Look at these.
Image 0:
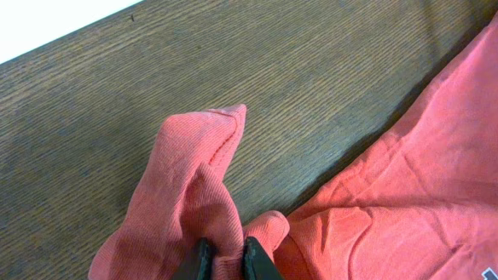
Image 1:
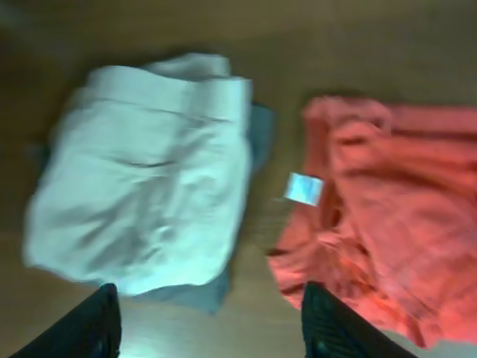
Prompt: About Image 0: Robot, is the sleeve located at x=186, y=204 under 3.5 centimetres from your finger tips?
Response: Yep.

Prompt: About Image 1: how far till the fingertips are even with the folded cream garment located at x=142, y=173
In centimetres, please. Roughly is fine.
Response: 30 centimetres.

